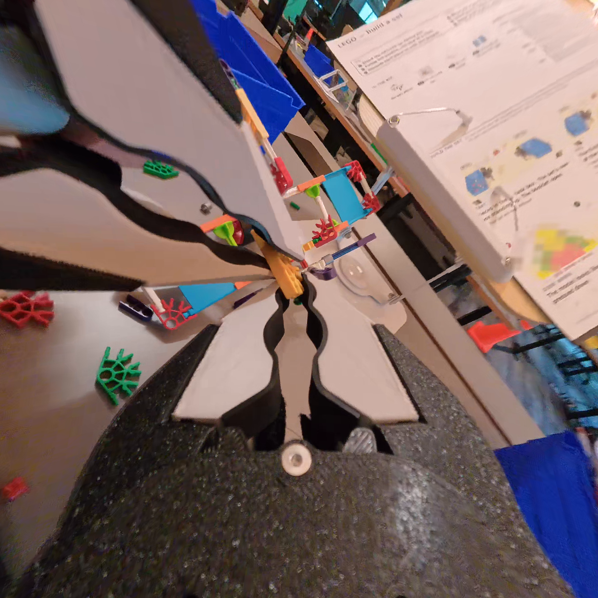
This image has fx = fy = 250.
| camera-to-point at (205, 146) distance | 3 inches |
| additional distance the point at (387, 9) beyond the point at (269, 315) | 181 inches |
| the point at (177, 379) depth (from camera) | 3 inches |
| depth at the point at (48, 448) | 5 inches |
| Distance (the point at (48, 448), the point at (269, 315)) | 6 inches |
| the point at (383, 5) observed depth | 187 inches |
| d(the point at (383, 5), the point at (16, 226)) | 293 inches |
